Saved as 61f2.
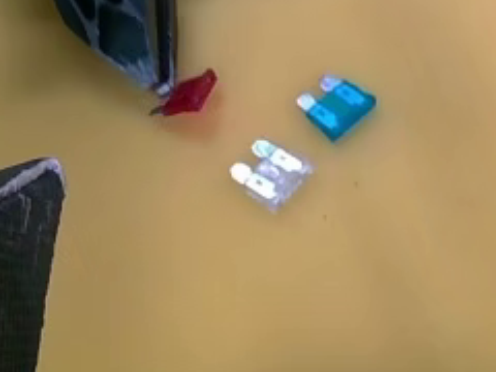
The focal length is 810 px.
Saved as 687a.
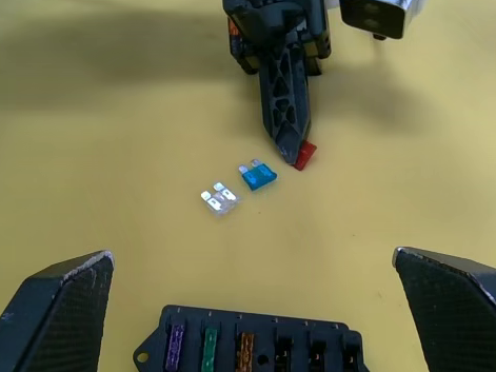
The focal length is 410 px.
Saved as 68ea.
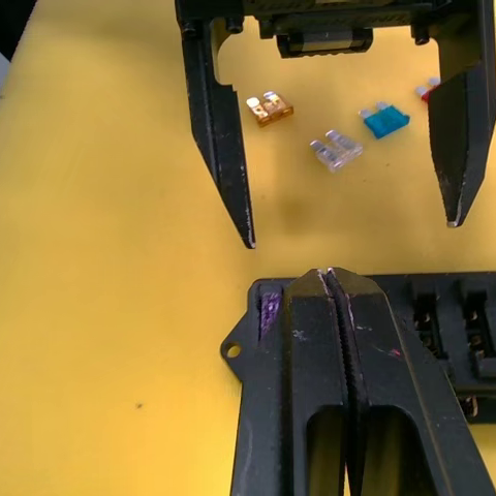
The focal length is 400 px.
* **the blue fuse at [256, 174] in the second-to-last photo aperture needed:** 1.7 cm.
